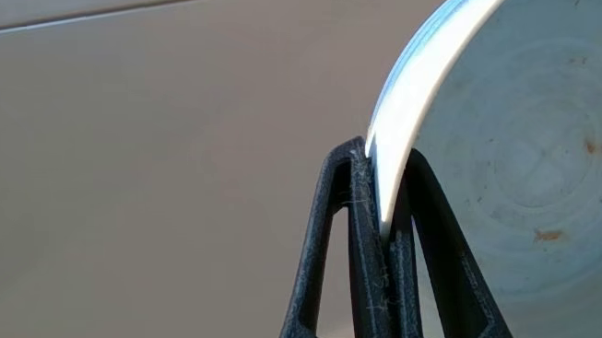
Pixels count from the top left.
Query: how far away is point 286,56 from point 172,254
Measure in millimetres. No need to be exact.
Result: About 139 mm, straight-line.
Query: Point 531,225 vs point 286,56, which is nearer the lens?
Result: That would be point 531,225.
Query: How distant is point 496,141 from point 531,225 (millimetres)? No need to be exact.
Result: Looks like 31 mm.
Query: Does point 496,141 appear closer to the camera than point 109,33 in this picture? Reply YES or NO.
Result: YES
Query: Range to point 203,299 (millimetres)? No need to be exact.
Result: 276 mm from the camera.
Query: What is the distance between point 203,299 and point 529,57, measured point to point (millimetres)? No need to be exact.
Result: Straight line: 183 mm.
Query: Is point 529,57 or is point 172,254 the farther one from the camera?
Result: Point 172,254 sits farther back.
